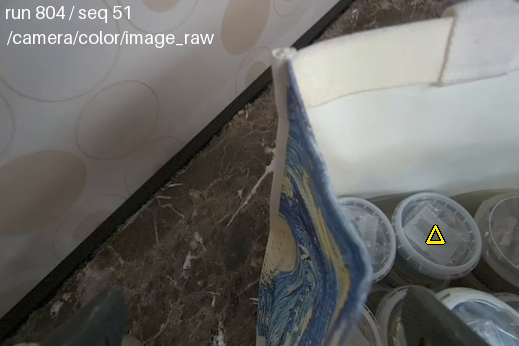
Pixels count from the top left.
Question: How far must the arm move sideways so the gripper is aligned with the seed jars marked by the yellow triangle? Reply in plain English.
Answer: Close to 14.3 centimetres right.

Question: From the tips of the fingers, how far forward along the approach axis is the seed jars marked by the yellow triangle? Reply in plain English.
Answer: Approximately 11.8 centimetres.

